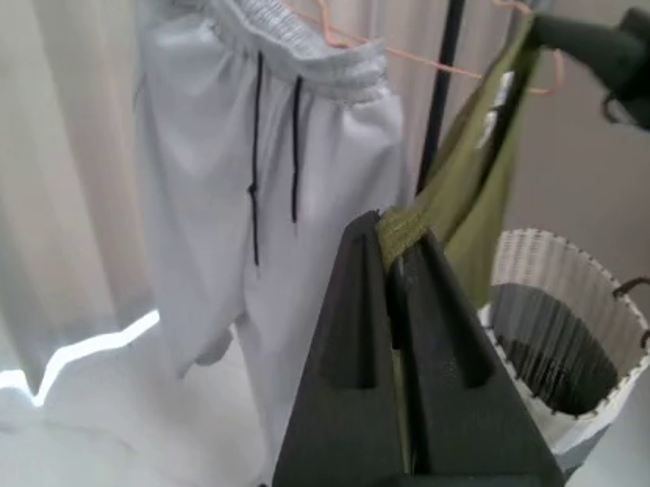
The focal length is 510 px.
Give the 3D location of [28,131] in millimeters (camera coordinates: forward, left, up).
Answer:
(1054, 610, 230)

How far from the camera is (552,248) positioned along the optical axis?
3.803 ft

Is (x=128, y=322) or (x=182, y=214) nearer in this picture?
(x=182, y=214)

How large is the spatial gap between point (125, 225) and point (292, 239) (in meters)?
0.915

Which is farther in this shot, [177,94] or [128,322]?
[128,322]

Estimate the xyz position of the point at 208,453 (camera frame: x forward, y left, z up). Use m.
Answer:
(1.144, 0.262, -0.474)

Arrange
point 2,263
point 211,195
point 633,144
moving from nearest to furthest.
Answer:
point 211,195
point 2,263
point 633,144

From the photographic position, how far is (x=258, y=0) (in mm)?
449

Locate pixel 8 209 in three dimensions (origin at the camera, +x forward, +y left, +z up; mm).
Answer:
(1111, 687, 73)

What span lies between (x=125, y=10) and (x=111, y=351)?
0.863 meters

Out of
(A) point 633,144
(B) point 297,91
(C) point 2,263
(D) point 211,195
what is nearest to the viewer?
(B) point 297,91

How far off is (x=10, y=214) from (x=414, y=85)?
1.222m

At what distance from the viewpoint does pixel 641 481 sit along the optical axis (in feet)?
3.717

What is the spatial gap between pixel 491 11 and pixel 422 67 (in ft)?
1.135

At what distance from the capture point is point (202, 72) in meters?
0.489

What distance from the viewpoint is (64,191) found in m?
1.162

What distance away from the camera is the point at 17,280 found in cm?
117.2

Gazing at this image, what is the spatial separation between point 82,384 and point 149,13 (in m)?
1.087

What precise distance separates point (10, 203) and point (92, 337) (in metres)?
0.455

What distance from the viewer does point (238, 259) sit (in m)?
0.595

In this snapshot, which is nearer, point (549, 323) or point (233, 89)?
point (233, 89)

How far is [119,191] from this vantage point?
1246mm

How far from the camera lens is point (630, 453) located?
1186 millimetres
